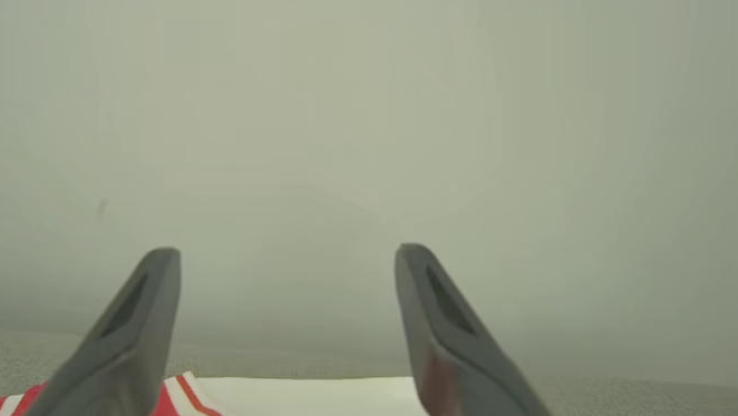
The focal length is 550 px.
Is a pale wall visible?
yes
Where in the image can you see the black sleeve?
black sleeve not found
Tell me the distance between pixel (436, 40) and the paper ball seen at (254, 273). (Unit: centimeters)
not in frame
